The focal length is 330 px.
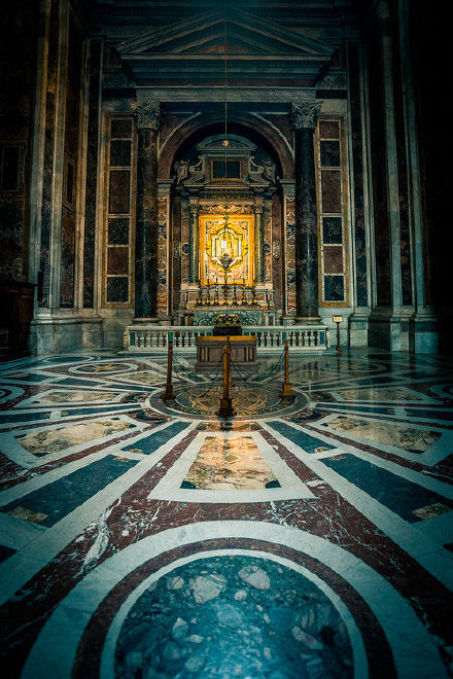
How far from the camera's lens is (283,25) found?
42.7 ft

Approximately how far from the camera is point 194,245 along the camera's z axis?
14180mm

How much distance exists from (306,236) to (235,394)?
8.25 meters

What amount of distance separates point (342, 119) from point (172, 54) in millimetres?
6671

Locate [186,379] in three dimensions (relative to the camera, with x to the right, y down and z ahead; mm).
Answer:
(-716, 716, 5895)

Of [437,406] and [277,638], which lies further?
[437,406]

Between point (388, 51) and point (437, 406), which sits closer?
point (437, 406)

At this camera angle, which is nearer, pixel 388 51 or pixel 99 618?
pixel 99 618

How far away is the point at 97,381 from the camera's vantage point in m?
5.73

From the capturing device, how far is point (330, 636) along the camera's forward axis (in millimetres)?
1130

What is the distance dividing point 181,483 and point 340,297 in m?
11.7

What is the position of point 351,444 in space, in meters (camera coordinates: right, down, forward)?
(1.11, 0.94, 2.89)

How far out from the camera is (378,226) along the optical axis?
38.2 ft

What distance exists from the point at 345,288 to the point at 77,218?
1029 centimetres

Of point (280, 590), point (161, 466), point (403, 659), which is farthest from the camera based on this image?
point (161, 466)

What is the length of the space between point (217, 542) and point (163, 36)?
49.5 ft

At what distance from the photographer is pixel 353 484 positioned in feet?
7.25

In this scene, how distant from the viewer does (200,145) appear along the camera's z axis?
14.3m

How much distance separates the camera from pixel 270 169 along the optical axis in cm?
1420

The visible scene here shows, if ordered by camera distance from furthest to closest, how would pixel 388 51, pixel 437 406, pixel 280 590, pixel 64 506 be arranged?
pixel 388 51
pixel 437 406
pixel 64 506
pixel 280 590

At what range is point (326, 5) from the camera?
1286 cm

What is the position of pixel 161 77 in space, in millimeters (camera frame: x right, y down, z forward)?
(-2370, -9497, 11828)

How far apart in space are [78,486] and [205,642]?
1427mm
